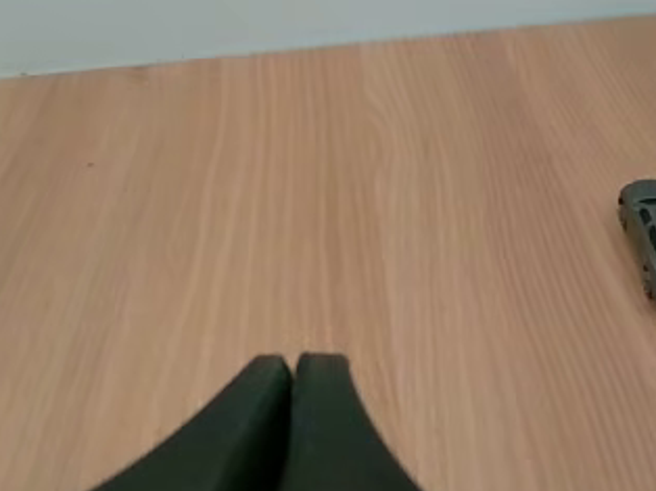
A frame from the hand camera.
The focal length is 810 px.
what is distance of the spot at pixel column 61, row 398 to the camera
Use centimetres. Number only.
29.4

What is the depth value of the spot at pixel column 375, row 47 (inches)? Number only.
18.5

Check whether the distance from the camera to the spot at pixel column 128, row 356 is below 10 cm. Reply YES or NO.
NO.

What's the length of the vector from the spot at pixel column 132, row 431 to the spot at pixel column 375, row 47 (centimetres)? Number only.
27.8

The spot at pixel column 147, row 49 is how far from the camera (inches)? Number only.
18.8

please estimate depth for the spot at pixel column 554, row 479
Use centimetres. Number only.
24.6

